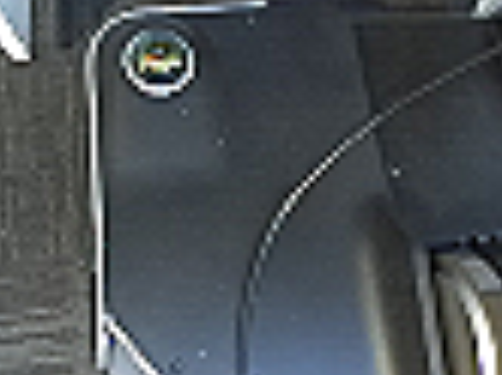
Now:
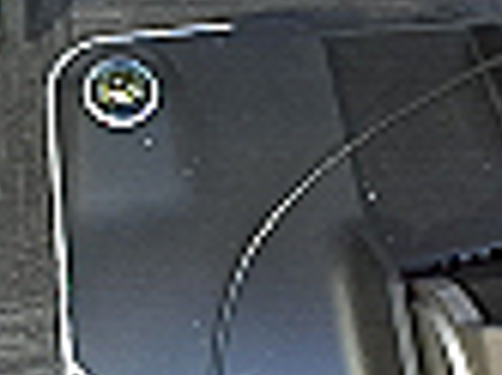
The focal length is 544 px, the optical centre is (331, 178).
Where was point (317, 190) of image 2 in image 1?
[344, 163]
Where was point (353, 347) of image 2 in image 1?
[376, 315]
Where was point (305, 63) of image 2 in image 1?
[334, 43]
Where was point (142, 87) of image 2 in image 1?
[178, 57]
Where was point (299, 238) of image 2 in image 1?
[326, 209]
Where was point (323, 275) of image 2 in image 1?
[348, 245]
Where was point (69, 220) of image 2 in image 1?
[105, 180]
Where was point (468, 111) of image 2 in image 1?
[490, 98]
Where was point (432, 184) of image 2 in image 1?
[453, 166]
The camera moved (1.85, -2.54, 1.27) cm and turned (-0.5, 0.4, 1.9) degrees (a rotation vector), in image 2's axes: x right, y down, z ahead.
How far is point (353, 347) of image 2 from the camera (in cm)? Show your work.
In image 1: (376, 315)
Lens distortion: small
Corrected for the turn = (376, 315) rotated by (0.5, -0.4, -1.9) degrees = (377, 308)
Disparity in y = 308 - 347 = -39 px
Pixels from centre = 308 - 178 = 130 px
Depth = (focal length * move down - pixels from centre * move ahead) / disparity = (544 * (-2.54) - 130 * 1.27) / (-39) = (-1381.76 - 165.1) / (-39) = -1546.86 / (-39) = 39.7 cm
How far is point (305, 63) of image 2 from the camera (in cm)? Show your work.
In image 1: (334, 43)
Lens distortion: small
Corrected for the turn = (334, 43) rotated by (0.5, -0.4, -1.9) degrees = (326, 38)
Disparity in y = 38 - 63 = -25 px
Pixels from centre = 38 - 178 = -140 px
Depth = (focal length * move down - pixels from centre * move ahead) / disparity = (544 * (-2.54) - (-140) * 1.27) / (-25) = (-1381.76 - (-177.8)) / (-25) = -1203.96 / (-25) = 48.2 cm
